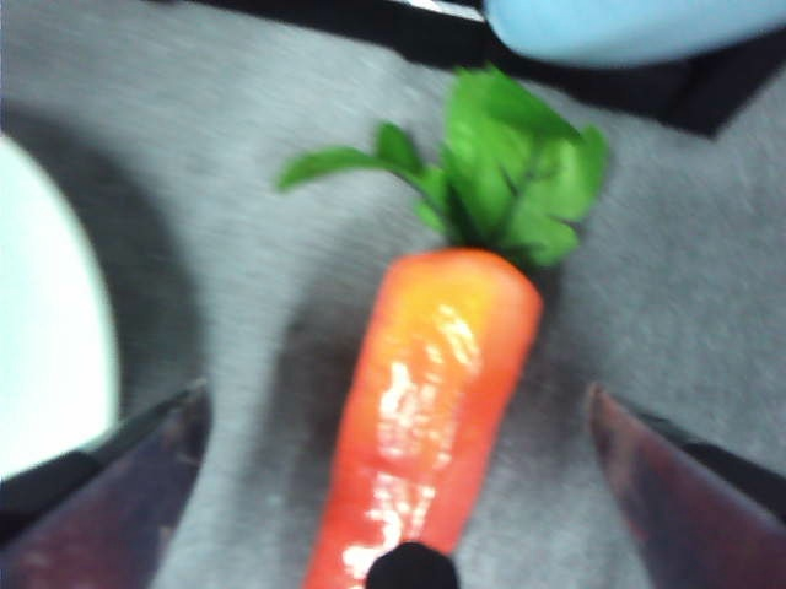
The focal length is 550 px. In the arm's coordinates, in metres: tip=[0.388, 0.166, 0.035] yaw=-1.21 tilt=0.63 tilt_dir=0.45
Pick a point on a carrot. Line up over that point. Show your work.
Carrot: at (429, 393)
Where the gripper would land: (402, 399)
Error right in the picture ≈ 0.007 m
Error up in the picture ≈ 0.001 m
Picture right, in the arm's axes = (cos(yaw), sin(yaw)) = (cos(-1.21), sin(-1.21)) = (0.353, -0.936)
Picture up, in the arm's axes = (-sin(yaw), cos(yaw)) = (0.936, 0.353)
Move = error right × picture right + error up × picture up = 0.007 × (0.353, -0.936) + 0.001 × (0.936, 0.353) = (0.003, -0.006) m
New position = tip + move = (0.388, 0.166) + (0.003, -0.006) = (0.391, 0.160) m
Length of the move = √(0.003² + (-0.006)²) = 0.007 m
Already lined up (within 0.02 m)? 0.007 < 0.02, so yes
